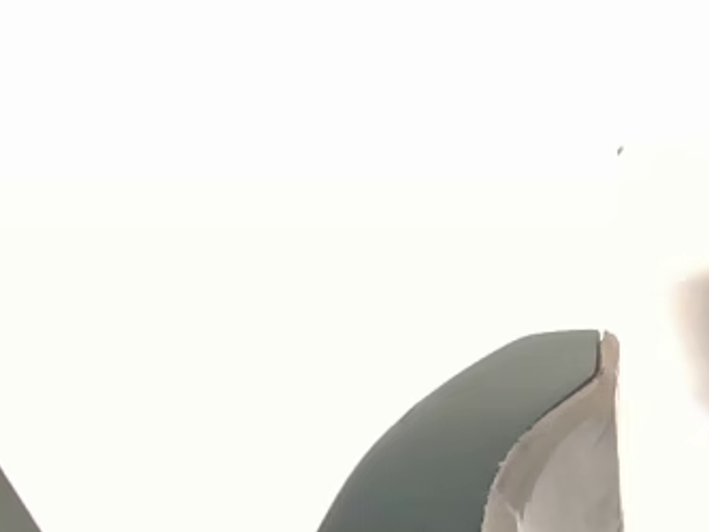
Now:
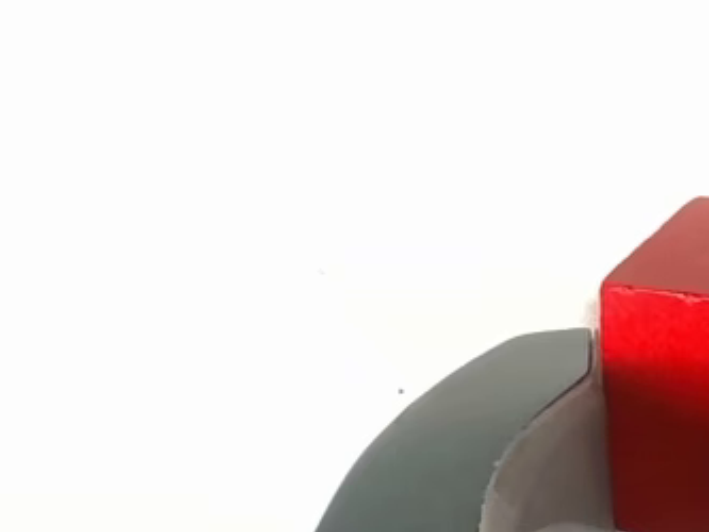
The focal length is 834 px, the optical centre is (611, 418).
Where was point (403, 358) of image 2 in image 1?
[654, 109]
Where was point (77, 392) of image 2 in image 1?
[245, 141]
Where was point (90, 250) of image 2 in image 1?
out of view
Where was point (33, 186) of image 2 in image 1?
out of view
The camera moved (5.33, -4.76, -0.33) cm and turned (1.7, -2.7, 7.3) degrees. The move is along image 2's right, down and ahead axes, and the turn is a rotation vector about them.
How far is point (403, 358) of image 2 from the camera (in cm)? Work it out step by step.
In image 1: (654, 109)
Lens distortion: small
Corrected for the turn = (654, 109) rotated by (-1.7, 2.7, -7.3) degrees = (655, 131)
Shift in x = 655 - 403 = 252 px
Pixels from centre = 655 - 611 = 44 px
Depth = (focal length · move right - pixels from centre · move ahead) / shift = (834 · 5.33 - 44 · (-0.33)) / 252 = (4445.22 - (-14.52)) / 252 = 4459.74 / 252 = 17.7 cm
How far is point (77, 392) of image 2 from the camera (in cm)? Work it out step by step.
In image 1: (245, 141)
Lens distortion: small
Corrected for the turn = (245, 141) rotated by (-1.7, 2.7, -7.3) degrees = (264, 218)
Shift in x = 264 - 77 = 187 px
Pixels from centre = 264 - 611 = -347 px
Depth = (focal length · move right - pixels from centre · move ahead) / shift = (834 · 5.33 - (-347) · (-0.33)) / 187 = (4445.22 - 114.51) / 187 = 4330.71 / 187 = 23.2 cm
